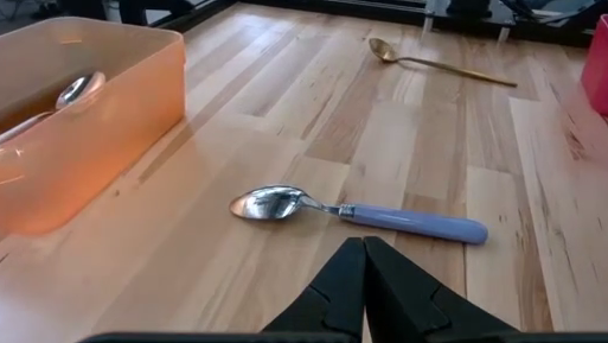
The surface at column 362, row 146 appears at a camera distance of 31.8 centimetres.
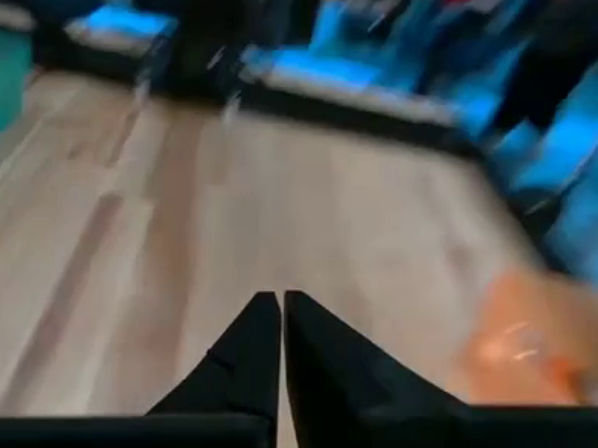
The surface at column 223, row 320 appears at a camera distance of 32.8 centimetres.
